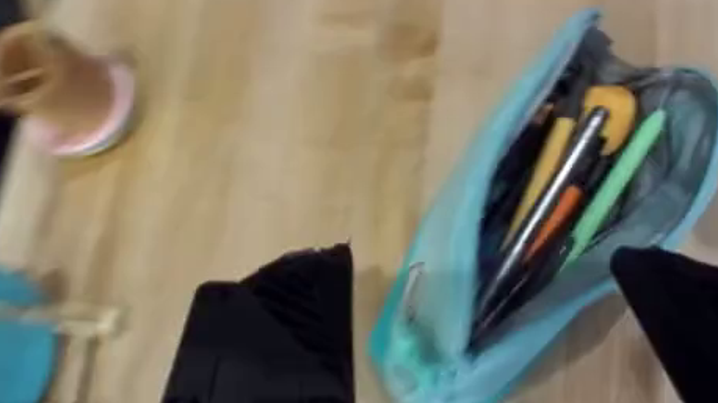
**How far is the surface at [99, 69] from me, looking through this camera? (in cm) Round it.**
39 cm

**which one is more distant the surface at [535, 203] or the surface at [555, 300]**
the surface at [535, 203]

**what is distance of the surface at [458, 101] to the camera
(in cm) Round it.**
38 cm

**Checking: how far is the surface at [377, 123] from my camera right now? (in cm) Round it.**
38 cm

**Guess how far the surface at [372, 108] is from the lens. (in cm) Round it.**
39 cm

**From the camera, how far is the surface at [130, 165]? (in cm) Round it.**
41 cm

